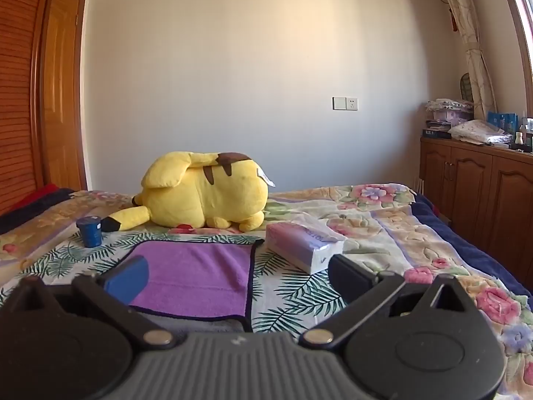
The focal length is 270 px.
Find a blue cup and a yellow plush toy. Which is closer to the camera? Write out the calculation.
Blue cup: at (90, 226), depth ≈ 58.4 cm
Yellow plush toy: at (196, 190), depth ≈ 77.6 cm
Depths: 58.4 < 77.6
Closer: blue cup
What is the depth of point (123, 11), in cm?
159.1
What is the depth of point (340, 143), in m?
1.673
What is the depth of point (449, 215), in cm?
124.9
